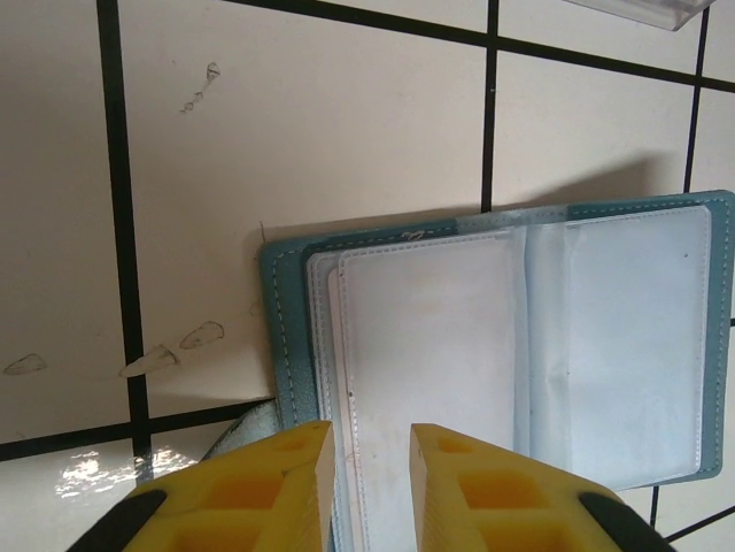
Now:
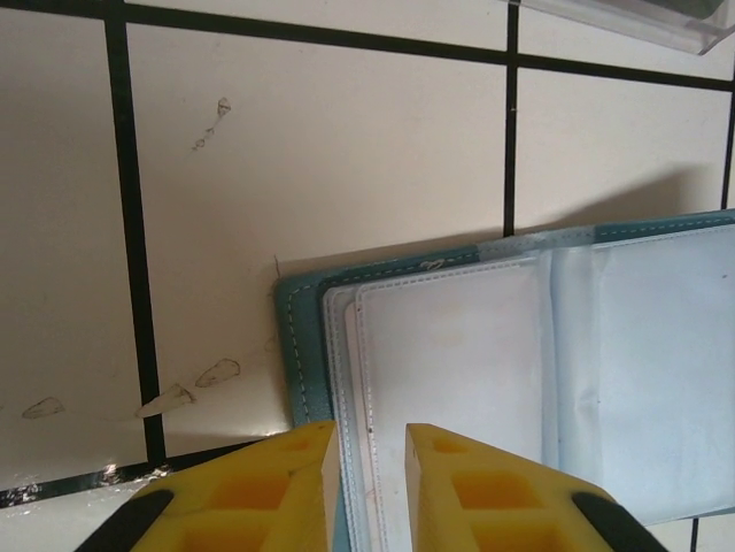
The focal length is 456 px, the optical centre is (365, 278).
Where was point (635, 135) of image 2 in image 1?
[606, 121]
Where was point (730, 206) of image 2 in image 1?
[693, 190]
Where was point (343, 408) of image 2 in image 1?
[325, 372]
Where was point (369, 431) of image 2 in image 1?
[349, 395]
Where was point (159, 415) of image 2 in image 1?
[142, 376]
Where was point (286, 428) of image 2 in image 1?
[268, 393]
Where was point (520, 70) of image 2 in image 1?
[500, 53]
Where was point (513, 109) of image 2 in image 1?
[493, 90]
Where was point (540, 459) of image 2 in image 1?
[512, 427]
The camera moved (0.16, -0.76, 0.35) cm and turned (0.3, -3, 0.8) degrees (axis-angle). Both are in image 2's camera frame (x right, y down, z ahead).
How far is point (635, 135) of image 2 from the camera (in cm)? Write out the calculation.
Same point in image 1: (606, 121)
Lens distortion: small
Without the rotation = (606, 121) rotated by (-0.3, 3, -0.8) degrees = (635, 115)
Disparity in y = 115 − 135 = -20 px
Pixels from centre = 115 − 278 = -163 px
Depth = (focal length × move down − pixels from centre × move ahead) / disparity = (456 × (-0.76) − (-163) × 0.35) / (-20) = (-346.56 − (-57.05)) / (-20) = -289.51 / (-20) = 14.5 cm
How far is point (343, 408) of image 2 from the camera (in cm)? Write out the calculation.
Same point in image 1: (325, 372)
Lens distortion: small
Without the rotation = (325, 372) rotated by (-0.3, 3, -0.8) degrees = (350, 375)
Disparity in y = 375 − 408 = -33 px
Pixels from centre = 375 − 278 = 97 px
Depth = (focal length × move down − pixels from centre × move ahead) / disparity = (456 × (-0.76) − 97 × 0.35) / (-33) = (-346.56 − 33.95) / (-33) = -380.51 / (-33) = 11.5 cm
